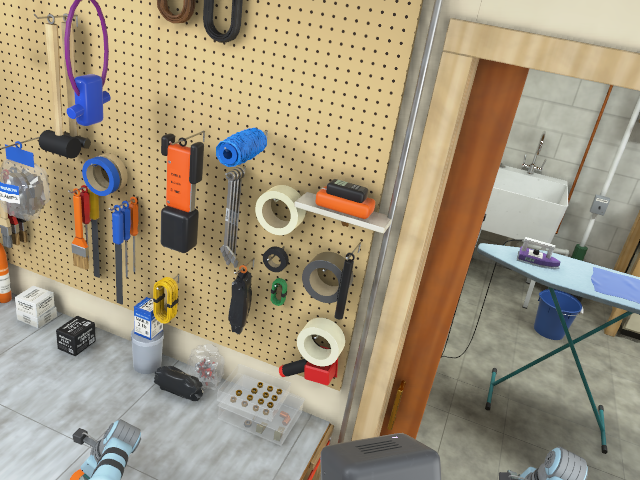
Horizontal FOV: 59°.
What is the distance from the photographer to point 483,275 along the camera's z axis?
15.069 ft

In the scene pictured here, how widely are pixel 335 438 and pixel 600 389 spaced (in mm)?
2514

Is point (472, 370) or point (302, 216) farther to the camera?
point (472, 370)

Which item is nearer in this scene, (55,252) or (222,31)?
(222,31)

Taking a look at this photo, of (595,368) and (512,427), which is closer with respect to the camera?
(512,427)

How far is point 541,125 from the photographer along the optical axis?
4.225 m

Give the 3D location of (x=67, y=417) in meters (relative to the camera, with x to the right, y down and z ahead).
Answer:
(-0.683, 0.480, 1.528)

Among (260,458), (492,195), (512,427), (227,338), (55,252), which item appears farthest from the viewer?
(492,195)

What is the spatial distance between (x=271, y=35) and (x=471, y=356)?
2.858 m

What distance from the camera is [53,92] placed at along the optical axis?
55.65 inches

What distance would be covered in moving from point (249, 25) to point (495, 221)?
10.289ft

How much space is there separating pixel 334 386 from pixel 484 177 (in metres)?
0.694

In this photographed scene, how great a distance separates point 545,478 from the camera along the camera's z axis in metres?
1.103

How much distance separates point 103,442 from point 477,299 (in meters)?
3.470

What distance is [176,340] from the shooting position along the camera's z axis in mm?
1761

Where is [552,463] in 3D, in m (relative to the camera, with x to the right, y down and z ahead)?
(0.445, 0.428, 1.081)

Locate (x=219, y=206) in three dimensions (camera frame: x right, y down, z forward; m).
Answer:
(-0.263, -0.088, 1.476)

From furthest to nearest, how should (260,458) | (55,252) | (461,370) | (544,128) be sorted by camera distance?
(544,128) → (461,370) → (55,252) → (260,458)

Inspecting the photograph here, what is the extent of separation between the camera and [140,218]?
1594 millimetres

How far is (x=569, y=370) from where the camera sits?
3.626m

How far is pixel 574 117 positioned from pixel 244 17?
139.17 inches

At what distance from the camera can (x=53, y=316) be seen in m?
1.876

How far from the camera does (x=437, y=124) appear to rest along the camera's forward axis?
3.915 feet
